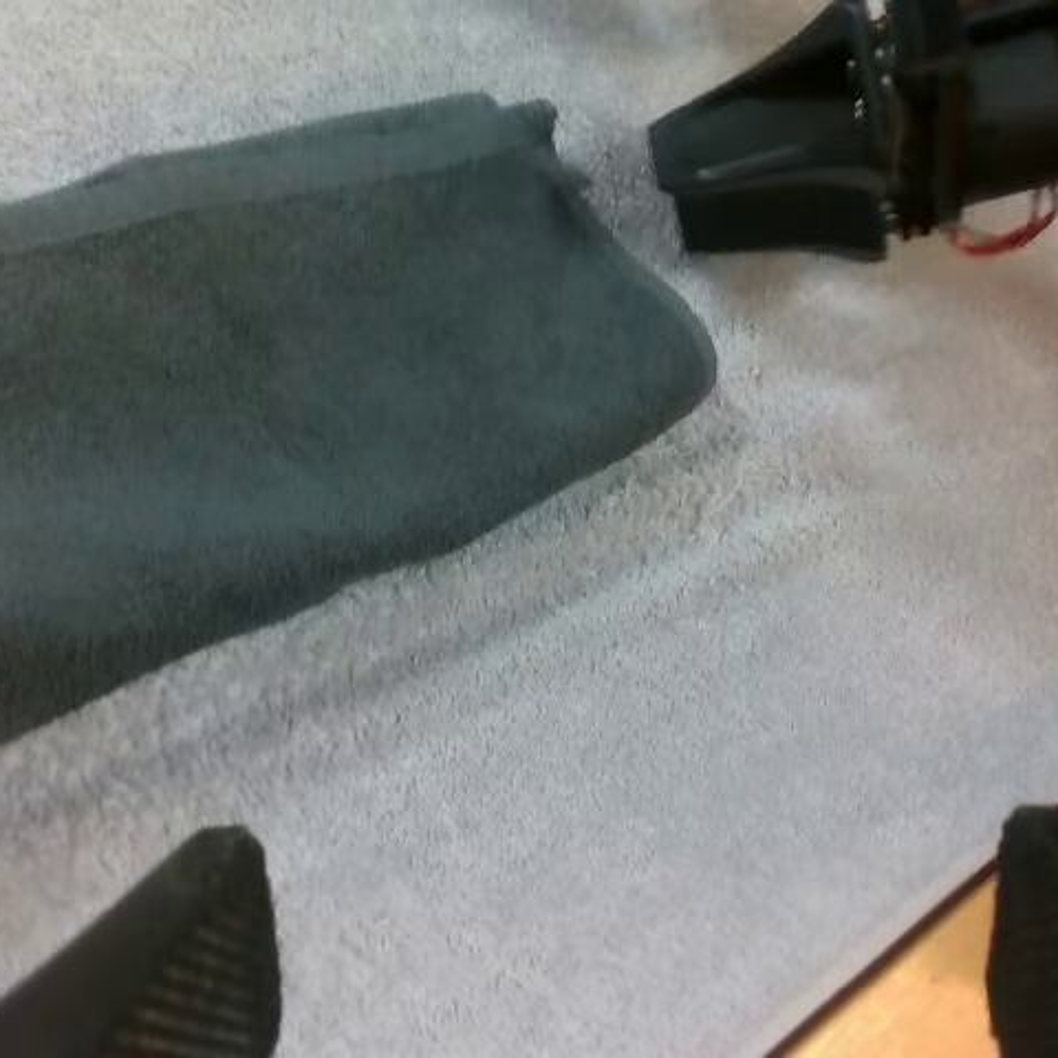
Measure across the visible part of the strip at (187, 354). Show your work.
Real span ≈ 13.7 cm
Opposite edges: (108, 168), (297, 610)
Apparent span = √((297 − 108)² + (610 − 168)²) = 481 px
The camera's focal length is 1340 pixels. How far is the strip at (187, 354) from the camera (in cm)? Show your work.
Depth = focal length × real span ÷ apparent span = 1340 × 13.7 ÷ 481 = 38.2 cm
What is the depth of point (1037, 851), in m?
0.094
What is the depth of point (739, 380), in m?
0.494
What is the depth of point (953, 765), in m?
0.494
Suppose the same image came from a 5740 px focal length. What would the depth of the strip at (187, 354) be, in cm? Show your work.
Depth = focal length × real span ÷ apparent span = 5740 × 13.7 ÷ 481 = 163.5 cm
